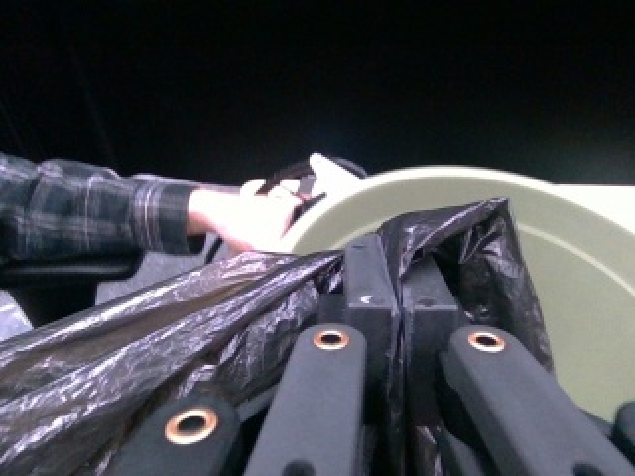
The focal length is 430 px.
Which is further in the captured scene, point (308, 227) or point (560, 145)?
point (560, 145)

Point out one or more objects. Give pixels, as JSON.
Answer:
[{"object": "bag", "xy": [165, 336]}]

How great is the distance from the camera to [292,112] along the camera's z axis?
1259 mm

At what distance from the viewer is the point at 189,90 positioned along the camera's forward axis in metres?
1.229

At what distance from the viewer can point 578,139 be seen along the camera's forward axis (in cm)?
129.8

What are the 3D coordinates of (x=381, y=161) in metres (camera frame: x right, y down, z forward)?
(0.206, -0.243, 1.367)

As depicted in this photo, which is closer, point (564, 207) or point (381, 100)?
point (564, 207)

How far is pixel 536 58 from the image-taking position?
3.718 feet

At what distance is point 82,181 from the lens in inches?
17.50

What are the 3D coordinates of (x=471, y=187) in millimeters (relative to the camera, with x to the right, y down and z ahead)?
(97, -32, 266)

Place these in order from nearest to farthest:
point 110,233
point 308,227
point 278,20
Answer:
point 308,227 < point 110,233 < point 278,20

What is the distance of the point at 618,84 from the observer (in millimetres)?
1175

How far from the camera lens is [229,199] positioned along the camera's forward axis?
441 mm

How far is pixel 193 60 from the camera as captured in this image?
1171 millimetres

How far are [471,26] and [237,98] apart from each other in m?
0.658

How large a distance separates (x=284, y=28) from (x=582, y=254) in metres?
1.038

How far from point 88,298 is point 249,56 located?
837mm

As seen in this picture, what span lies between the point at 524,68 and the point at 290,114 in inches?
26.19
